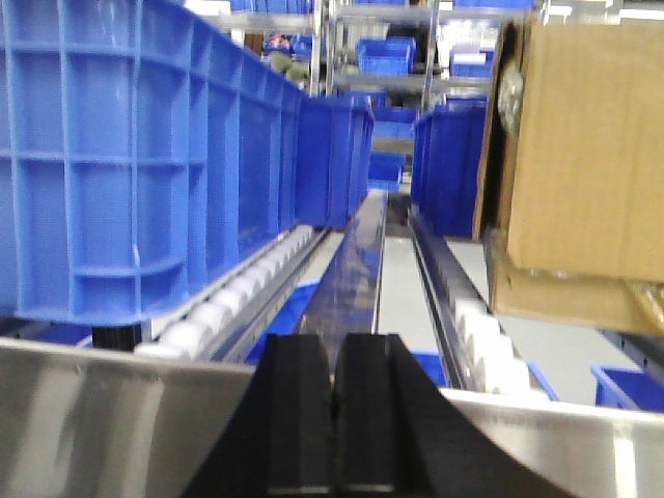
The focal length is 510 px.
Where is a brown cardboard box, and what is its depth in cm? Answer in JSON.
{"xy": [576, 156], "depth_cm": 31.6}
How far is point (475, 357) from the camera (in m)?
0.28
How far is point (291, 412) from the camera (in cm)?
8.5
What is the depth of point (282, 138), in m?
0.56
